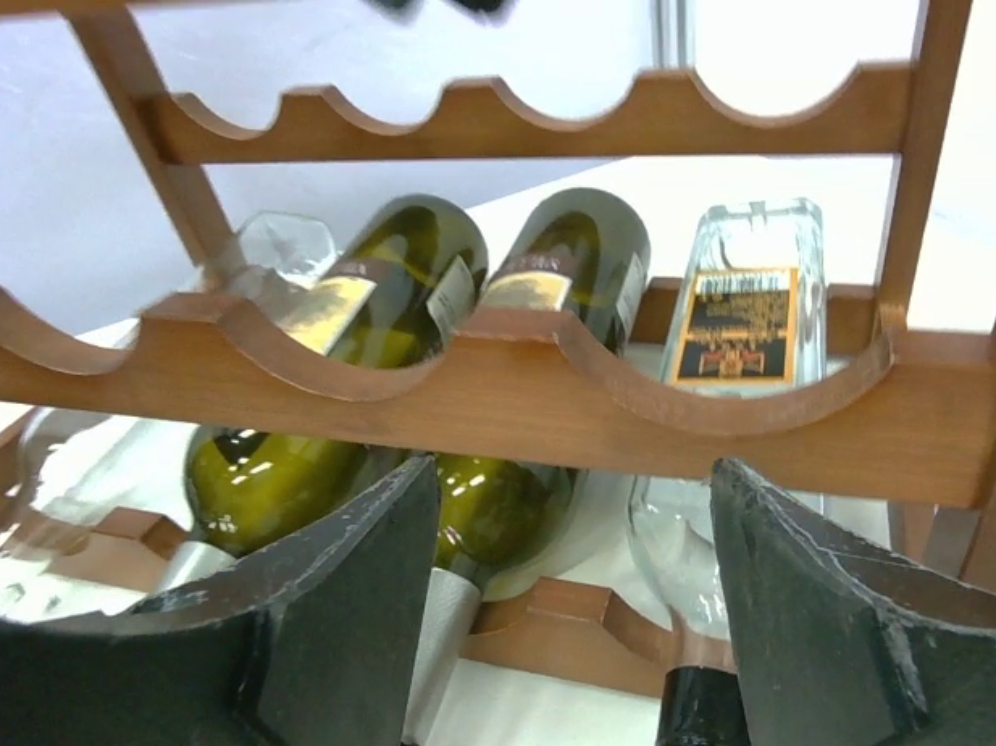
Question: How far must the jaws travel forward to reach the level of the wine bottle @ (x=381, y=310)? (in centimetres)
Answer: approximately 16 cm

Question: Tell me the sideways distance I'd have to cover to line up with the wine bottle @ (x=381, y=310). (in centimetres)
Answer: left: 9 cm

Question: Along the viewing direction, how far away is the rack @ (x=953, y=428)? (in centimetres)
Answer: approximately 14 cm

